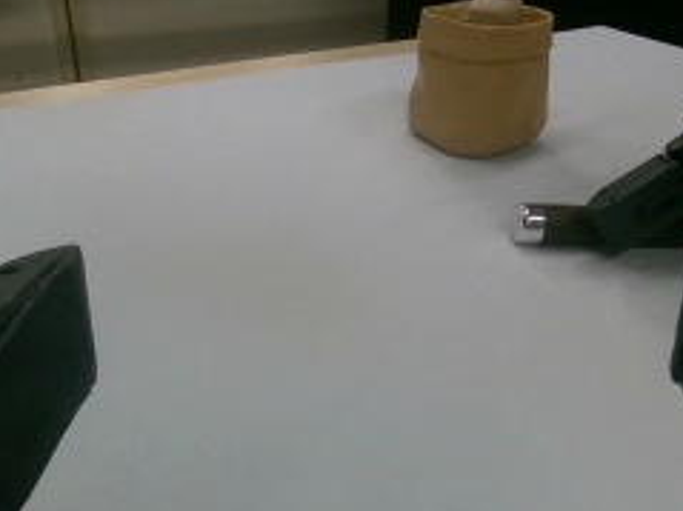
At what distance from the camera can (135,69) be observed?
148.9 cm

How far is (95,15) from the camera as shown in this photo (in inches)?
54.33

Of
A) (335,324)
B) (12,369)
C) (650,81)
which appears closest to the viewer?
(12,369)

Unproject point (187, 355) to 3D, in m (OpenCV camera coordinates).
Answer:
(-0.054, 0.035, 0.216)

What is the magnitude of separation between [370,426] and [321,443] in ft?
0.055

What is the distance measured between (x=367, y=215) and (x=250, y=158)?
8.6 centimetres

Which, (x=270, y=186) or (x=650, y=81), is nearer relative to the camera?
(x=270, y=186)

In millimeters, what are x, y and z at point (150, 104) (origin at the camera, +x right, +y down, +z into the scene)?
(-129, -102, 407)

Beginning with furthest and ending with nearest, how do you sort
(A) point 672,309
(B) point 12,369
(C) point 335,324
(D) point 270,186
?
(D) point 270,186
(A) point 672,309
(C) point 335,324
(B) point 12,369

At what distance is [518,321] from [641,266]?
78 mm

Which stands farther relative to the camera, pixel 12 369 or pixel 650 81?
pixel 650 81

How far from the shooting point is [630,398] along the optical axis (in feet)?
0.698

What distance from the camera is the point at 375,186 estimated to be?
0.329 m

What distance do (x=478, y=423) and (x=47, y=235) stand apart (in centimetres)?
19.9

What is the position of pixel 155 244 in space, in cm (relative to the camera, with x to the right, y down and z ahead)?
(-8.2, -0.5, 27.2)

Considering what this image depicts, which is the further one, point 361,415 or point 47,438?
point 361,415

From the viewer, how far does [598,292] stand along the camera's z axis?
0.861ft

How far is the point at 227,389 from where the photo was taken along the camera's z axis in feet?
0.669

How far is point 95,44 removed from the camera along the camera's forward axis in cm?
141.1

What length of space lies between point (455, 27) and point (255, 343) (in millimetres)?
208

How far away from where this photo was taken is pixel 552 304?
25.4cm

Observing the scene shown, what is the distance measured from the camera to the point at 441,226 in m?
0.300

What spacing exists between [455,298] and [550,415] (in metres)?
0.063
